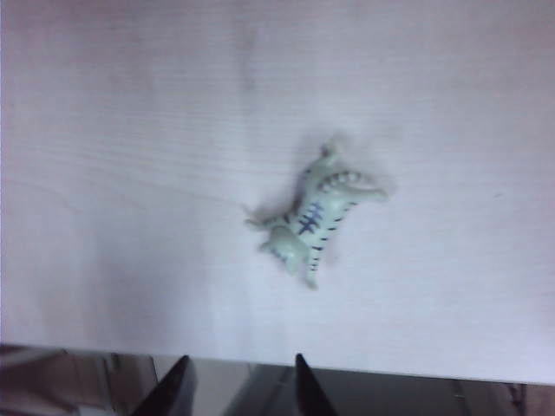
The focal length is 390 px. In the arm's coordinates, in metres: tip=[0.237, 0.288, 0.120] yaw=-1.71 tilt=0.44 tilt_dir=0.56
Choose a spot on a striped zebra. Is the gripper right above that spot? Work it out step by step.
Striped zebra: pixel (312, 221)
Going straight down, the gripper lands at: (320, 251)
Error right in the picture ≈ -0.002 m
Error up in the picture ≈ 0.017 m
Picture right, in the arm's axes = (cos(yaw), sin(yaw)) = (cos(-1.71), sin(-1.71)) = (-0.139, -0.990)
Picture up, in the arm's axes = (-sin(yaw), cos(yaw)) = (0.990, -0.139)
Move = error right * picture right + error up * picture up = -0.002 * (-0.139, -0.990) + 0.017 * (0.990, -0.139) = (0.017, 0.000) m
New position = tip + move = (0.237, 0.288) + (0.017, 0.000) = (0.254, 0.288) m
Length of the move = sqrt(0.017^2 + 0.000^2) = 0.017 m
Lined up (within 0.02 m)? 0.017 < 0.02, so yes
